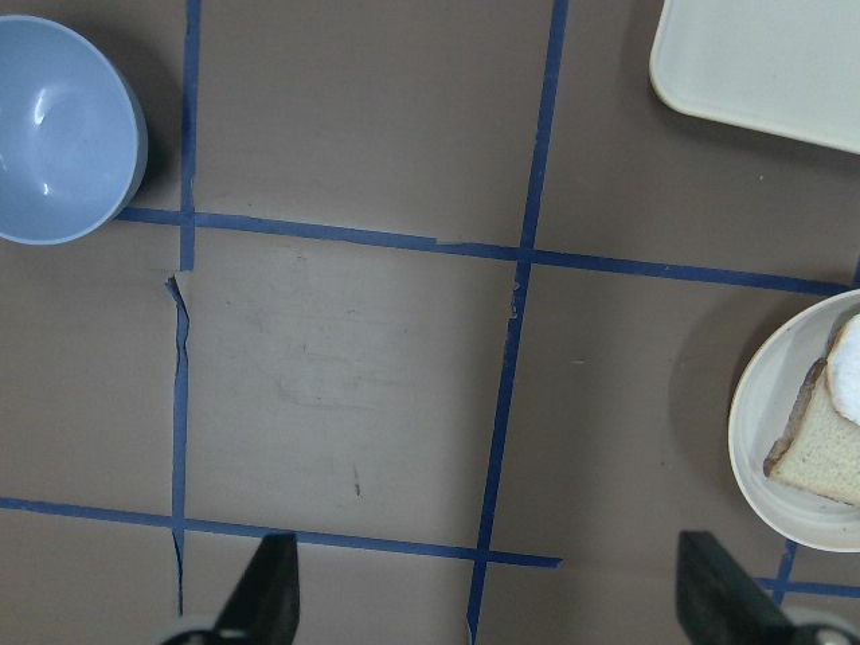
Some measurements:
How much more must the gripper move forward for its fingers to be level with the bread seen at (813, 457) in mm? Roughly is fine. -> approx. 289 mm
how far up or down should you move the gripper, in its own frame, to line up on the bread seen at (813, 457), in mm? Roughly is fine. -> down: 72 mm
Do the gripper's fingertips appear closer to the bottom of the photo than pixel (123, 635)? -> no
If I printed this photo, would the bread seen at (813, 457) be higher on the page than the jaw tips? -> yes
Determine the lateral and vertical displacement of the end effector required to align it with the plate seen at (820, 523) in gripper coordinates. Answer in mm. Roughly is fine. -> right: 279 mm; down: 128 mm
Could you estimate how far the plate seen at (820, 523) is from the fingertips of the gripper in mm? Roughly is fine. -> approx. 429 mm
